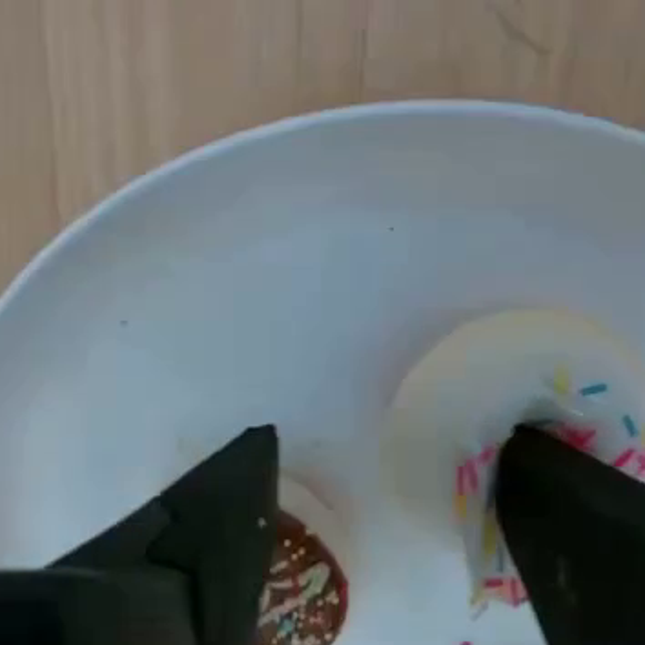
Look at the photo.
Suppose the robot wants the white plate at (104,347) dead centre in its view. Should it rotate the camera left or right?
left
Suppose someone rolled the white donut at (522,390) directly at the small brown donut at (299,593). Would it head toward the right or left of the photo?
left
A cursor meant for the small brown donut at (299,593) was placed on the white donut at (522,390) by mistake. Which direction, as seen in this photo, corrects it: right or left?
left
After applying np.flipud to the image, which would appear higher, the small brown donut at (299,593) or the white donut at (522,390)?
the small brown donut
Suppose the wrist-camera picture is spun 180 degrees. Of the small brown donut at (299,593) or the white donut at (522,390), which ends up closer to the image's top?
the small brown donut
